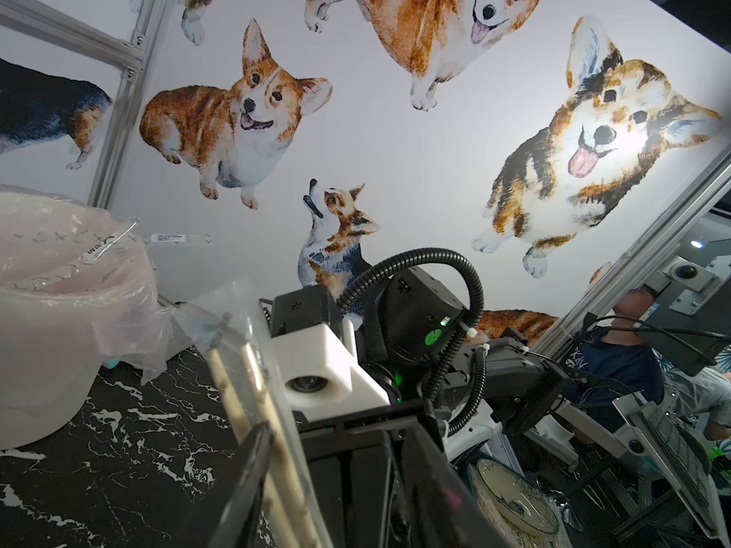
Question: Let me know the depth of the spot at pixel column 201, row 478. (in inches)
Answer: 17.5 in.

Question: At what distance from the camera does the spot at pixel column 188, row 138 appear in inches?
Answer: 25.1 in.

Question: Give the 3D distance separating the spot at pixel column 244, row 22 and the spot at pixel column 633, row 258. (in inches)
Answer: 33.6 in.

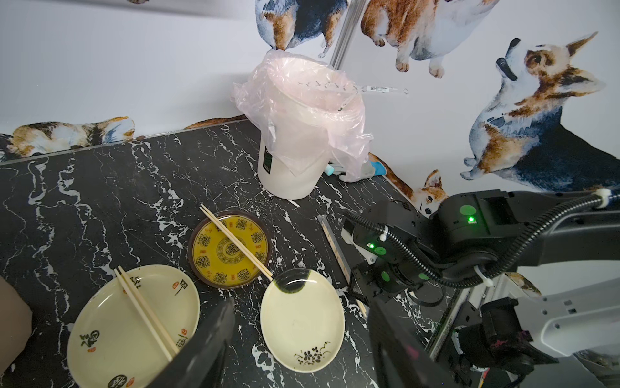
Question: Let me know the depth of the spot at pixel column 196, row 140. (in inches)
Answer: 22.4 in.

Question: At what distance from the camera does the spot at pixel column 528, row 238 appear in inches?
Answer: 7.8 in.

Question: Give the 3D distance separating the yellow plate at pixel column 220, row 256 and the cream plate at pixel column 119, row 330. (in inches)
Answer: 6.1 in.

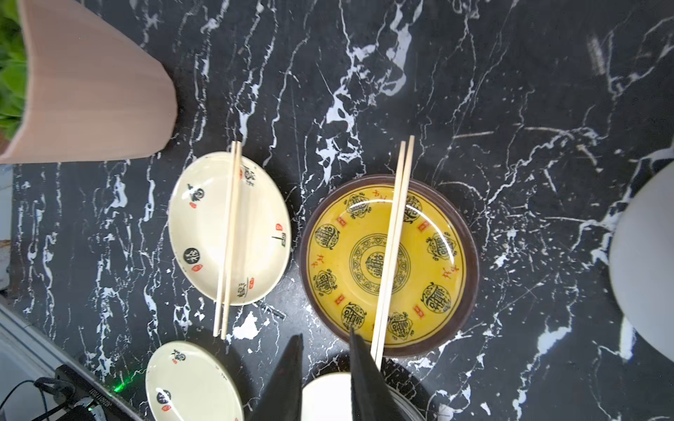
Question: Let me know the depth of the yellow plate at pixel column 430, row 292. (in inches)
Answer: 8.0 in.

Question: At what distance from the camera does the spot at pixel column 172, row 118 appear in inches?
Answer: 10.1 in.

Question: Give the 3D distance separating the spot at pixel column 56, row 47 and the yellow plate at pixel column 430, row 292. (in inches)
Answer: 12.6 in.

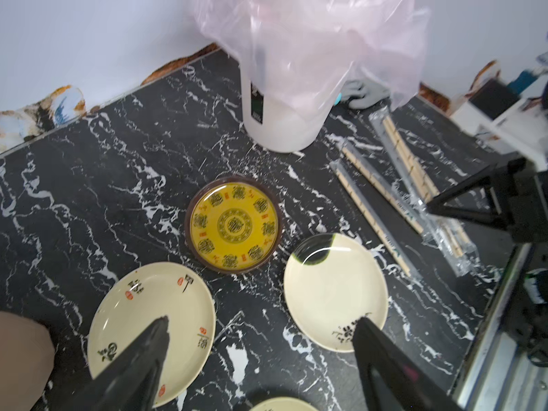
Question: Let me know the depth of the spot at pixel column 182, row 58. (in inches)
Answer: 20.6 in.

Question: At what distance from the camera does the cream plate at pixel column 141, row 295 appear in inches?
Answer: 11.8 in.

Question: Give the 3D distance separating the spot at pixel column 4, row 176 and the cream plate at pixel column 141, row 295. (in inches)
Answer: 11.8 in.

